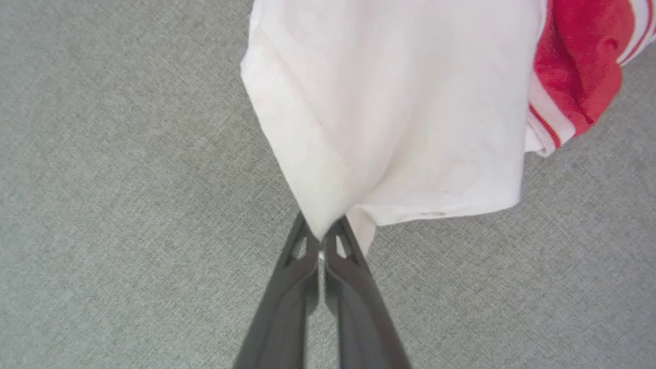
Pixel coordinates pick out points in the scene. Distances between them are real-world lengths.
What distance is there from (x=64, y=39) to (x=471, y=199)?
8.15 inches

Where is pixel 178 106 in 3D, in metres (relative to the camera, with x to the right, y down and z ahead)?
(-0.069, -0.036, 0.151)

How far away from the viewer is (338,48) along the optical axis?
11.8 centimetres

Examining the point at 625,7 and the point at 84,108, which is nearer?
the point at 625,7

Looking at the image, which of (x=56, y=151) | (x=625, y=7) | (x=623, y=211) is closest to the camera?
(x=625, y=7)

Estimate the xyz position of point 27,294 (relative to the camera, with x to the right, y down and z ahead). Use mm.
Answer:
(-158, 58, 171)

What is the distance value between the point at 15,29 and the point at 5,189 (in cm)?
8.7

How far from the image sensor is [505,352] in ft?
0.50

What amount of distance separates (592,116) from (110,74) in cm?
21.5

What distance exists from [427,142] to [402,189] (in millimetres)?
19

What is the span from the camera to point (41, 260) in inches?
6.61

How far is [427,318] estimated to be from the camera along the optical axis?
15.0cm

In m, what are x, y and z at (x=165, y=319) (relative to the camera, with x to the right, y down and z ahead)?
(-0.078, 0.064, 0.159)

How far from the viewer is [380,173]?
0.11 meters

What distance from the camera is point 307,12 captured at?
0.405 ft

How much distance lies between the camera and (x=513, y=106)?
102 millimetres

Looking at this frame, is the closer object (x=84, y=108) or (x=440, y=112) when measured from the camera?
(x=440, y=112)

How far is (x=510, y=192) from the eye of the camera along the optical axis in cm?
11.1

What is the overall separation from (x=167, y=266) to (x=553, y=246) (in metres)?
0.18

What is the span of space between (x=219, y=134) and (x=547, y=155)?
0.14 metres

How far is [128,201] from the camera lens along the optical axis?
0.517 feet

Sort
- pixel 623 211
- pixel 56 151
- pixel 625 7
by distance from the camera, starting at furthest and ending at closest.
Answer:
1. pixel 56 151
2. pixel 623 211
3. pixel 625 7
